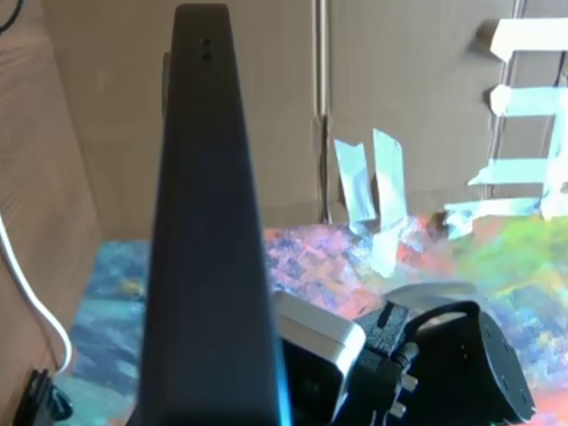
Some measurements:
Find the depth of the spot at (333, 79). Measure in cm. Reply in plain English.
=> Relative to the camera, the spot at (333, 79) sits at a depth of 89.7 cm.
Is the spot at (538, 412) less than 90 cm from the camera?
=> no
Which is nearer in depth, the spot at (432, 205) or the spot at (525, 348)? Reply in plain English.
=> The spot at (432, 205) and the spot at (525, 348) differ in depth, and the closer of them is the spot at (432, 205).
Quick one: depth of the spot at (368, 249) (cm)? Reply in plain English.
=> The camera is separated from the spot at (368, 249) by 109.6 cm.
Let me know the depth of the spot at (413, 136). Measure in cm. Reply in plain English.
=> The depth at the spot at (413, 136) is 96.8 cm.
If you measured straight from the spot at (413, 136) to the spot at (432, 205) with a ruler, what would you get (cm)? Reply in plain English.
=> A string stretched from the spot at (413, 136) to the spot at (432, 205) would measure 15.6 cm.
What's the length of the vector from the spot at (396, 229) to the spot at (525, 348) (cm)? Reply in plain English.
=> A string stretched from the spot at (396, 229) to the spot at (525, 348) would measure 48.8 cm.
